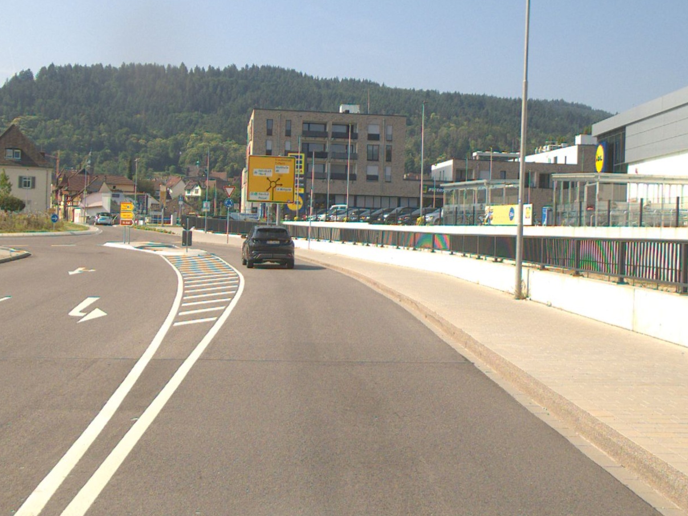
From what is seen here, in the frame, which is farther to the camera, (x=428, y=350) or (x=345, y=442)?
(x=428, y=350)

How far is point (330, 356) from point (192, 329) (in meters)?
3.35

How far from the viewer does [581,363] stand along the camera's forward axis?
10.2 meters

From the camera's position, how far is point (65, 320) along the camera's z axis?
1484cm

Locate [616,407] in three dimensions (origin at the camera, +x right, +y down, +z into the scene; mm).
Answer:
(2253, 1173, 7752)

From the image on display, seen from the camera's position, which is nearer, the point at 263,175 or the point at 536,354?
the point at 536,354

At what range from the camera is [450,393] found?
892 cm

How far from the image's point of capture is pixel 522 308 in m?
17.5

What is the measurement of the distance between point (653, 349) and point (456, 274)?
61.5 ft

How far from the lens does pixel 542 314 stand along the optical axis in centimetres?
1634

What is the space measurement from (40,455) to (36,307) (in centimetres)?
1145

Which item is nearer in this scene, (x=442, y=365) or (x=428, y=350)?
(x=442, y=365)

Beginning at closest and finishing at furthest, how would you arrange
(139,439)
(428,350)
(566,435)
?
(139,439)
(566,435)
(428,350)

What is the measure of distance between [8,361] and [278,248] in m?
25.0

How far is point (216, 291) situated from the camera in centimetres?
2230

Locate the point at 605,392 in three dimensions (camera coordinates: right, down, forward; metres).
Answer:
(2.34, 1.15, 8.42)

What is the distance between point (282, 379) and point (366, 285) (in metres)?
16.8

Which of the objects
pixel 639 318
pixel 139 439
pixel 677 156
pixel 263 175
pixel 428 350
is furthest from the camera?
pixel 263 175

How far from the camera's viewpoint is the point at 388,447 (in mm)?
6626

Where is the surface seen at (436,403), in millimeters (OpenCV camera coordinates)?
(832, 1252, 8389)

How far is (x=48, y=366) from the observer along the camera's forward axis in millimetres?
10058

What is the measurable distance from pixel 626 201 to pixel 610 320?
31028 millimetres

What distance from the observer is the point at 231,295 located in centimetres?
2119
